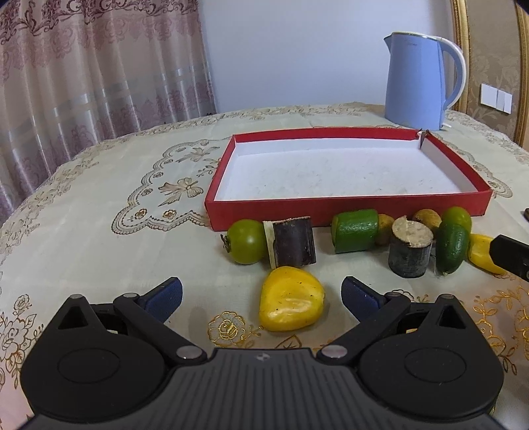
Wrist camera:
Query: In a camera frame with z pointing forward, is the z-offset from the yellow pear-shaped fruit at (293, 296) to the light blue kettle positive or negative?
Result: Positive
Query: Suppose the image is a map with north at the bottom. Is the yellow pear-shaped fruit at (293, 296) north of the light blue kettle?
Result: Yes
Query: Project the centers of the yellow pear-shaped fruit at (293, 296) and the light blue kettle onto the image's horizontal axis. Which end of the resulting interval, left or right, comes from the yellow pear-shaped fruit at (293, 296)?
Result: Left
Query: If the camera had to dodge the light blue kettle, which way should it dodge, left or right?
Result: Left
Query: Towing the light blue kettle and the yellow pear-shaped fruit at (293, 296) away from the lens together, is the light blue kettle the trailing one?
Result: No
